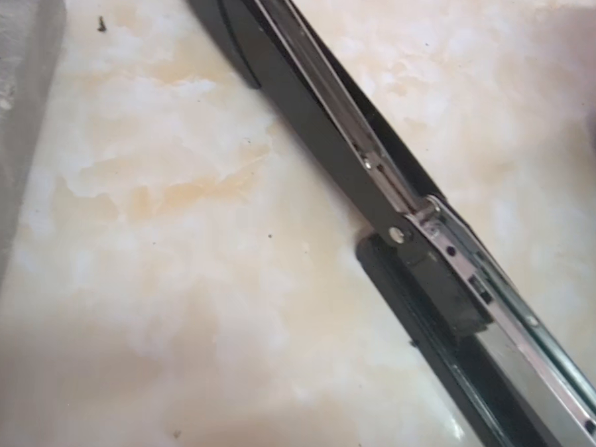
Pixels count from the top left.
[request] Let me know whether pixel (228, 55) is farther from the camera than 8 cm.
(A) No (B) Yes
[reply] B
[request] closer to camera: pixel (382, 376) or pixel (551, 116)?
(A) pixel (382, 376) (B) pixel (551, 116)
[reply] A
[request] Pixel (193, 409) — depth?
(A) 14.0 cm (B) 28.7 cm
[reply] A
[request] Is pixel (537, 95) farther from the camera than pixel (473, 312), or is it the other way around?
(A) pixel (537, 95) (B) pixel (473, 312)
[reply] A
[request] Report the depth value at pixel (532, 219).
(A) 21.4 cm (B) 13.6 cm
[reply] A
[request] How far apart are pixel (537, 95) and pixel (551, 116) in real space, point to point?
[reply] 1.3 cm
